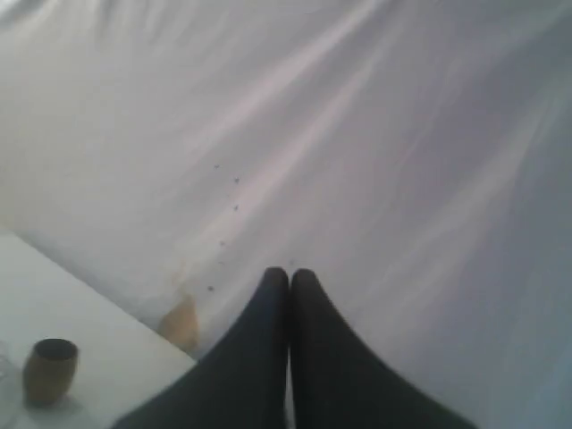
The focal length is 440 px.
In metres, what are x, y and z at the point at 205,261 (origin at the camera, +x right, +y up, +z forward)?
(-0.180, -0.153, 0.992)

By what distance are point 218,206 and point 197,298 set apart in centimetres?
21.5

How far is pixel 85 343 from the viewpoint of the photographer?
0.880m

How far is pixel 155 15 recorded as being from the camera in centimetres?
94.5

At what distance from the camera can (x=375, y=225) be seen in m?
0.823

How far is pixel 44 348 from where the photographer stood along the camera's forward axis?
679mm

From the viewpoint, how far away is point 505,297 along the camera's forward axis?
2.374 feet

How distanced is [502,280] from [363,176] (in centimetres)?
28.9

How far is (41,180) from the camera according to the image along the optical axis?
120.3 centimetres

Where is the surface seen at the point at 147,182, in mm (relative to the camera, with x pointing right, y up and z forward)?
(-330, 26, 1055)

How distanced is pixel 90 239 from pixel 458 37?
96.1 centimetres

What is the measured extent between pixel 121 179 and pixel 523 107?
34.36 inches

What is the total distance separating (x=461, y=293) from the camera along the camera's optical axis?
0.755 m

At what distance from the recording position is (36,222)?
48.32 inches

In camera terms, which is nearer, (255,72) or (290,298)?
(290,298)

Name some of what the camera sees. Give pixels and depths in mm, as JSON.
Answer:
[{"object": "wooden cup", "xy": [51, 369], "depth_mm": 649}]

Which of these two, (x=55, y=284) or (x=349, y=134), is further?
(x=55, y=284)

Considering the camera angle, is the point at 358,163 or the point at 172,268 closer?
the point at 358,163
